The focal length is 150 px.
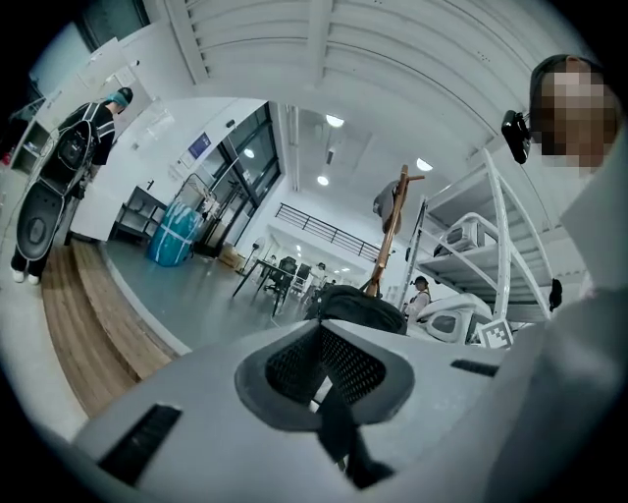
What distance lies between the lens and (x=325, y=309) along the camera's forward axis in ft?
1.232

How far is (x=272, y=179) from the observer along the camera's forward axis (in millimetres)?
5562

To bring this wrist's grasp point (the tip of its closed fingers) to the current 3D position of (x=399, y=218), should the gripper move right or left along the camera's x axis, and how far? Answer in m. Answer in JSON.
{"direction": "right", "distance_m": 0.339}

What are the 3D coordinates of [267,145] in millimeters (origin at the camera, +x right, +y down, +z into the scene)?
(-1622, -3421, 4213)

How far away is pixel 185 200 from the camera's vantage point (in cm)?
233.3

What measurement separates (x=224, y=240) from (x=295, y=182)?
4088mm

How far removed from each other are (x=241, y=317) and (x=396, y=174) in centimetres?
523.0

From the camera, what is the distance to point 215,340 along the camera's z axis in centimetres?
96.1

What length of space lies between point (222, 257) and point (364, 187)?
5.499 metres

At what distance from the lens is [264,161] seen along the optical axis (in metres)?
4.536

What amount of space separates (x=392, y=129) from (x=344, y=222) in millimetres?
4281

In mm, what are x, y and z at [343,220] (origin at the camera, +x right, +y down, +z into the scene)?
(1274, -1299, 6673)

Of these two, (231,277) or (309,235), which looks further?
(309,235)

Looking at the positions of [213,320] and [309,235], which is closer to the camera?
[213,320]

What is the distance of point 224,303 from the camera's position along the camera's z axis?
1.741m

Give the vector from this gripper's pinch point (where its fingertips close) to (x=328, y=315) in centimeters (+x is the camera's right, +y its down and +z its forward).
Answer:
(2.4, 12.5, 26.2)

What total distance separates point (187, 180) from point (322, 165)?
4429 mm

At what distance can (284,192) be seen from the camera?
20.725 ft

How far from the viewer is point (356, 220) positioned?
6.701m

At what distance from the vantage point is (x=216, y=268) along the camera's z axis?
318.1 cm

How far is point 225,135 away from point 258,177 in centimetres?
243.6

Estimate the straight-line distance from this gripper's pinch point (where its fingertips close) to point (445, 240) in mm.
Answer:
876

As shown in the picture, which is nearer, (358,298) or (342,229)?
(358,298)

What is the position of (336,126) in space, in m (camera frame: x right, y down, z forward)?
(0.561, -3.470, 3.470)

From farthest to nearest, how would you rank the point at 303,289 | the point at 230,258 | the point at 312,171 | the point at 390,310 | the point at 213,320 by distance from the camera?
1. the point at 312,171
2. the point at 303,289
3. the point at 230,258
4. the point at 213,320
5. the point at 390,310

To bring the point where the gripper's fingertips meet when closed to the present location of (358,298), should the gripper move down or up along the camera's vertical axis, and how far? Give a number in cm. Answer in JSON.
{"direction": "down", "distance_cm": 8.7}

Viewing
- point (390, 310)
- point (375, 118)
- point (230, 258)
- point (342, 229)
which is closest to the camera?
point (390, 310)
